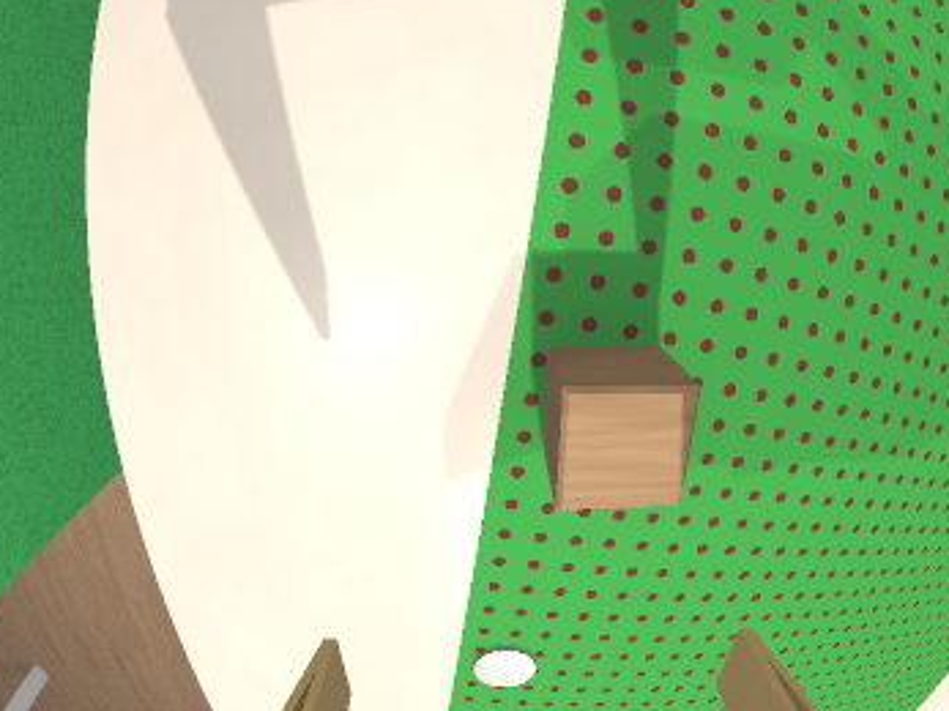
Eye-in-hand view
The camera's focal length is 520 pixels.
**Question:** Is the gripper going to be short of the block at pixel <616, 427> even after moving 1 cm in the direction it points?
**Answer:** Yes.

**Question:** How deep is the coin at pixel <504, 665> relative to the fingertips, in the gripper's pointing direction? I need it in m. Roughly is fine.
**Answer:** 0.07 m.

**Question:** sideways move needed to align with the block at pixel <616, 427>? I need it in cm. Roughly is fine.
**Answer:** 2 cm to the right.

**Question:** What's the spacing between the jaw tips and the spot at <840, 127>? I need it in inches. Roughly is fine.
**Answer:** 6 in.

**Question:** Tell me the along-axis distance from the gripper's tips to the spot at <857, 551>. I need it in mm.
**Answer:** 69 mm.

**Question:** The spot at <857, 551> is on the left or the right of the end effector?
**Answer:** Right.

